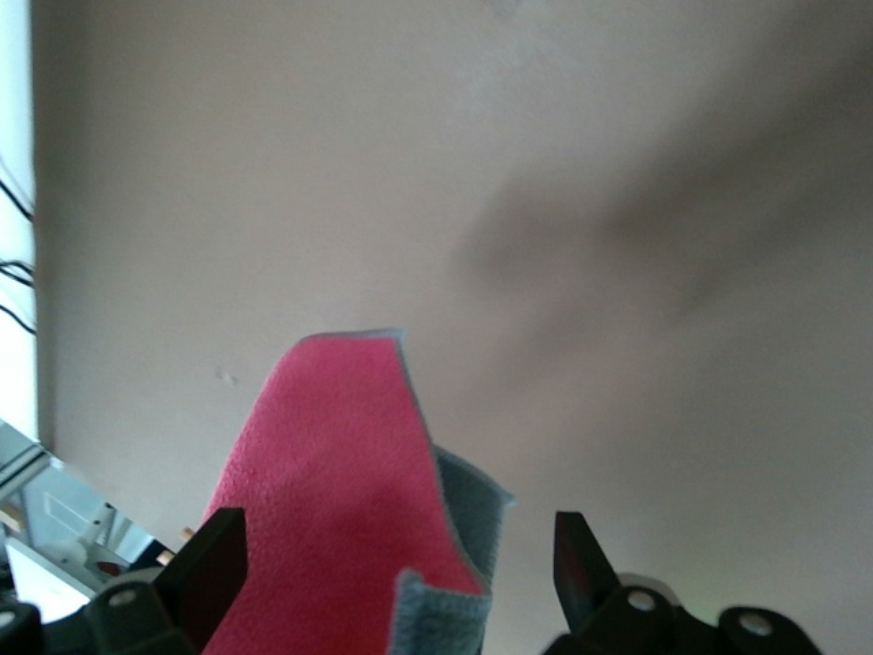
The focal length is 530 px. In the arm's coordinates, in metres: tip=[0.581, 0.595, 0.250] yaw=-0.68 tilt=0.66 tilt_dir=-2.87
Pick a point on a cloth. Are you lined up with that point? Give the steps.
Cloth: pixel (374, 528)
Going straight down, the gripper lands at: (571, 217)
Gap right in the image: about -0.014 m
Gap up in the image: about -0.015 m
Image right, in the arm's axes = (cos(yaw), sin(yaw)) = (cos(-0.68), sin(-0.68)) = (0.778, -0.629)
Image up, in the arm's axes = (-sin(yaw), cos(yaw)) = (0.629, 0.778)
Move = gap right * image right + gap up * image up = -0.014 * (0.778, -0.629) + (-0.015) * (0.629, 0.778) = (-0.020, -0.003) m
New position = tip + move = (0.581, 0.595) + (-0.020, -0.003) = (0.561, 0.592) m
Distance to move = sqrt((-0.020)^2 + (-0.003)^2) = 0.02022 m
Lined up (within 0.02 m)? 0.02022 >= 0.02, so no
